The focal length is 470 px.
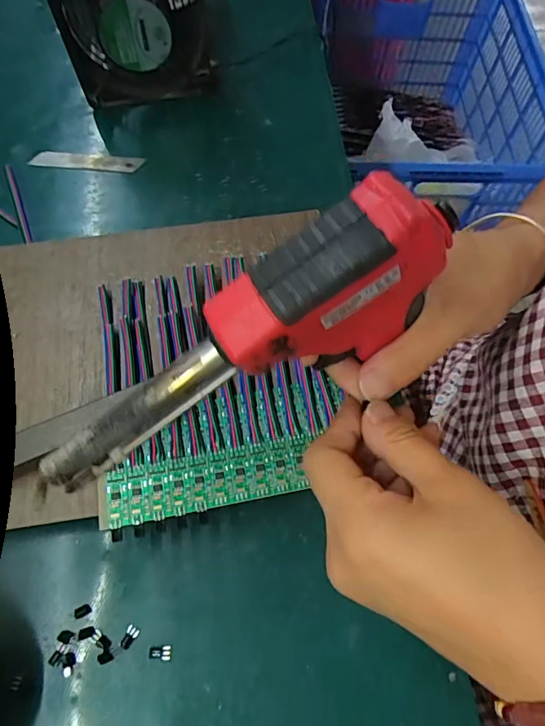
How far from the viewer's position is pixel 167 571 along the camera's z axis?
28.2cm

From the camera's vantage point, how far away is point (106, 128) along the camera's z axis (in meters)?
0.453

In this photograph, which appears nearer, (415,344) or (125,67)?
(415,344)

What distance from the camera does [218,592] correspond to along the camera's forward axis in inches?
10.87

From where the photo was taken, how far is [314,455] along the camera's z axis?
7.76 inches

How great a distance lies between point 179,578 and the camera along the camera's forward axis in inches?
11.01

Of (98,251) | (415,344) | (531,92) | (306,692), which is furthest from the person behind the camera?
(531,92)

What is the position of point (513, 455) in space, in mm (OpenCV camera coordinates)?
(123, 47, 240)

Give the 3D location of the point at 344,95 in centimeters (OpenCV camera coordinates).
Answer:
(20.1, -74.8, 130.6)

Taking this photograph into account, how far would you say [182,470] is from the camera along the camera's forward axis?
27.5 centimetres

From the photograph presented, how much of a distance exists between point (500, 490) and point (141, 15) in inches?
17.45

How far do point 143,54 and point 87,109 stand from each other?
0.251 feet

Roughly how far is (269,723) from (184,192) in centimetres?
38.6

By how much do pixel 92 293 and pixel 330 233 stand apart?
0.225m

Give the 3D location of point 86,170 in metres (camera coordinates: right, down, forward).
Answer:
(-0.166, -0.171, 0.416)

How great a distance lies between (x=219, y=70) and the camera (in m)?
0.448

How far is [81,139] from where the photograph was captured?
44.2 cm

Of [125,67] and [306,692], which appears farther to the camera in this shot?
[125,67]

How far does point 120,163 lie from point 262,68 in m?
0.178

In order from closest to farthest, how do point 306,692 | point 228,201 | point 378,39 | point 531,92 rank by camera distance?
point 306,692, point 228,201, point 531,92, point 378,39

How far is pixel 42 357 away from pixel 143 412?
0.171 meters

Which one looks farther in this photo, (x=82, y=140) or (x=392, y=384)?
(x=82, y=140)

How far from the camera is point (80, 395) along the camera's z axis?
29.7cm
